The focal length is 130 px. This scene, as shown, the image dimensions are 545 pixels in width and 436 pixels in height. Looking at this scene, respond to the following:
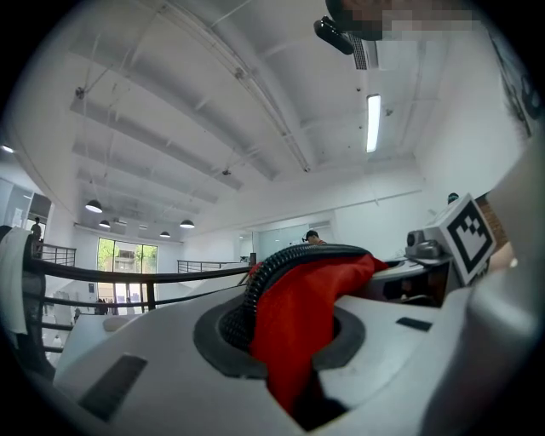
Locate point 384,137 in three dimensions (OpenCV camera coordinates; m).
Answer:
(2.677, -1.952, 2.255)

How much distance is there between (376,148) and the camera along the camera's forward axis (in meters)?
2.65

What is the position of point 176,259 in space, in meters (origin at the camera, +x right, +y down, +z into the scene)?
(-5.760, 2.479, 6.247)

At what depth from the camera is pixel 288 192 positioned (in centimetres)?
395.1

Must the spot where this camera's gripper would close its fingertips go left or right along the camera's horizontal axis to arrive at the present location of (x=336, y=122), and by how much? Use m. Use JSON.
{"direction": "right", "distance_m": 1.291}

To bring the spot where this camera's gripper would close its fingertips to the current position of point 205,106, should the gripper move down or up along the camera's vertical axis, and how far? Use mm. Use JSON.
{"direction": "up", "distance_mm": 2198}

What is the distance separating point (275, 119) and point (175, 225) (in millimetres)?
7366

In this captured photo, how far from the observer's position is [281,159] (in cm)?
353.6

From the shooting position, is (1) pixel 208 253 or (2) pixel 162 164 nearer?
(2) pixel 162 164

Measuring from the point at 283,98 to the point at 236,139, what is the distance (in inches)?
58.62

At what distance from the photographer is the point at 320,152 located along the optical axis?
3078 mm

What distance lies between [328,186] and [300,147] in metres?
1.34

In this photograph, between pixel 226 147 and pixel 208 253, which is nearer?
pixel 226 147

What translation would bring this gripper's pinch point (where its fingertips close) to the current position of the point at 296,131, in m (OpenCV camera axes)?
(0.408, -1.690, 2.054)

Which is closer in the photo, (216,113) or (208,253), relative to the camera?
(216,113)

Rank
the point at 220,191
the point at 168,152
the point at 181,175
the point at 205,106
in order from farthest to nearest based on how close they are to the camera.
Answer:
the point at 220,191 > the point at 181,175 > the point at 168,152 > the point at 205,106

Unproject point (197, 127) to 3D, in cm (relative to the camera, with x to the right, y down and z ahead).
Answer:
(-171.7, -201.0, 226.1)

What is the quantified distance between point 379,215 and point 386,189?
2.543 ft

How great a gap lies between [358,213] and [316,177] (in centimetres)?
162.9

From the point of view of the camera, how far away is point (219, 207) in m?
5.34

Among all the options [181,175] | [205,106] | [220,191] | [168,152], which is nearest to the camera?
[205,106]

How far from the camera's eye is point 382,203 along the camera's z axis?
302.8 cm

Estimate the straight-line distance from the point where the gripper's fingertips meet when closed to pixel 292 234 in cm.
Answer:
580.4

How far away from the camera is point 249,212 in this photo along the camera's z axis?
4503mm

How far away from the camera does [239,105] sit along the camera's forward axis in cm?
194.2

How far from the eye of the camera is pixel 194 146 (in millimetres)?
2795

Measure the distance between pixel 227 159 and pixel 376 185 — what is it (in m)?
4.19
